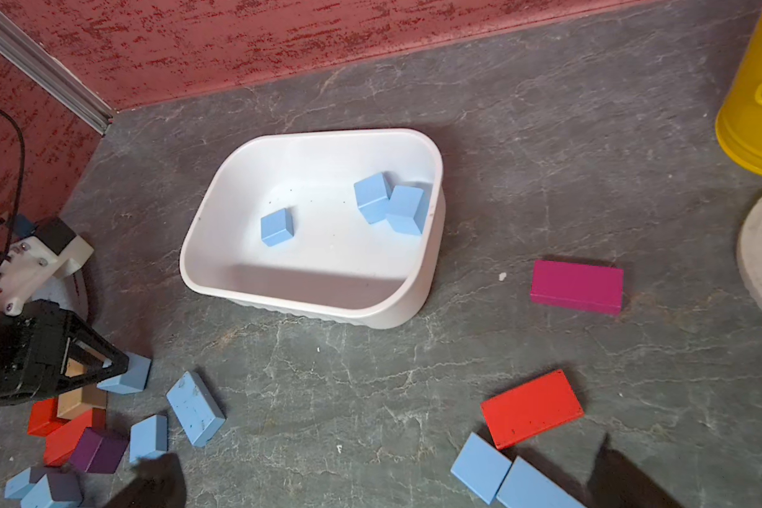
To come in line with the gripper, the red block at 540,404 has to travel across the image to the left.
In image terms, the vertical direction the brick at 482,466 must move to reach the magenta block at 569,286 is up.
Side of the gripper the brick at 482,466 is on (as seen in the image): right
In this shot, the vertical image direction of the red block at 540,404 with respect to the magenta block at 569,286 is down.
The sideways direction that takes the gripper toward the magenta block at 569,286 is right.
